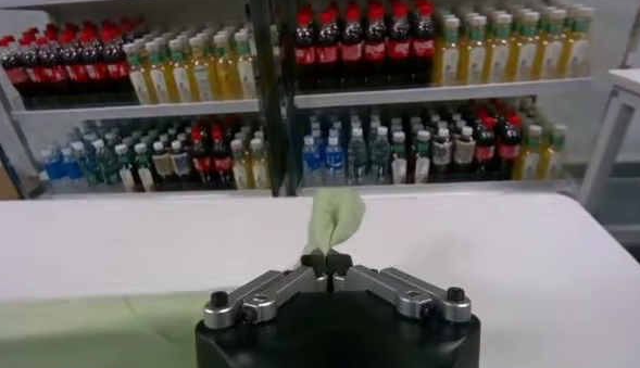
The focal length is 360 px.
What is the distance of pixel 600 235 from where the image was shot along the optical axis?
1.280ft

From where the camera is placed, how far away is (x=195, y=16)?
1339mm

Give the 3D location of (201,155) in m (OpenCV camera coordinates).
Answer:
(-0.416, -0.099, 1.261)

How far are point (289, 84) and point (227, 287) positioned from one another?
2.808 ft

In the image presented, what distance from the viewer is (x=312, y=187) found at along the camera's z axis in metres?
1.26

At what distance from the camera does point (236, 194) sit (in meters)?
1.25

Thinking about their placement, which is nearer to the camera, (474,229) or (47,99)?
(474,229)

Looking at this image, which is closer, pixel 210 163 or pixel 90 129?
pixel 210 163

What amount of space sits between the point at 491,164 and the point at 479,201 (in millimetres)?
831

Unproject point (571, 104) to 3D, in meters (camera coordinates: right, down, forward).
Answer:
(0.802, -0.253, 1.148)

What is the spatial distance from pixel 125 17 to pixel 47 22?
366mm

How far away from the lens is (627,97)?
0.87 metres

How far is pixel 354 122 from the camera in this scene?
4.112 feet

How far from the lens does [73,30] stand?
1254 mm

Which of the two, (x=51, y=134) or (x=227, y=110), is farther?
(x=51, y=134)

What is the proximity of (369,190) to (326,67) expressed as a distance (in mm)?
418

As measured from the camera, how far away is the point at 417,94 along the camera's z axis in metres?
1.09
